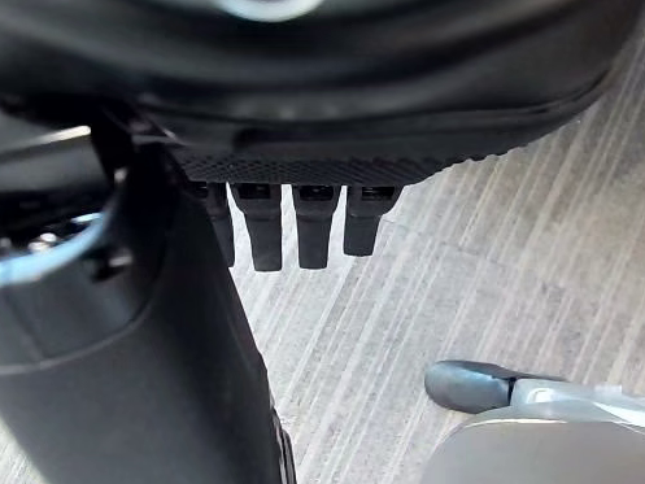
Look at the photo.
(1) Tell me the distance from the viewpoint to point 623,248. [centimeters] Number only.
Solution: 55.7
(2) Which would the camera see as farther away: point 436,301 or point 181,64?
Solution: point 436,301
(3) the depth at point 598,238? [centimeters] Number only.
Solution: 56.2
